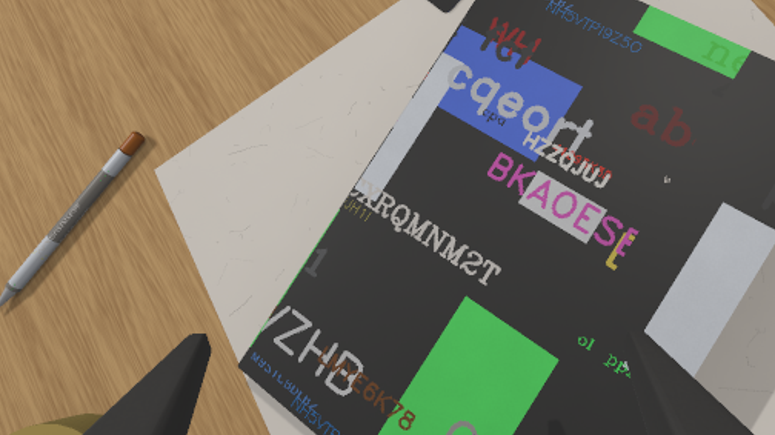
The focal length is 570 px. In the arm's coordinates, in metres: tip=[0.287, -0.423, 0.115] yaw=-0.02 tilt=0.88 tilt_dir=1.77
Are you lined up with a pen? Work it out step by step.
Pen: pixel (71, 217)
Going straight down, the gripper lands at: (475, 324)
Error right in the image ≈ -0.214 m
Error up in the image ≈ 0.052 m
Image right, in the arm's axes = (cos(yaw), sin(yaw)) = (cos(-0.02), sin(-0.02)) = (1.000, -0.020)
Image up, in the arm's axes = (-sin(yaw), cos(yaw)) = (0.020, 1.000)
Move = error right * image right + error up * image up = -0.214 * (1.000, -0.020) + 0.052 * (0.020, 1.000) = (-0.213, 0.056) m
Target = tip + move = (0.287, -0.423) + (-0.213, 0.056) = (0.074, -0.367) m
Length of the move = sqrt((-0.213)^2 + 0.056^2) = 0.220 m
Lined up (within 0.02 m)? 0.220 >= 0.02, so no
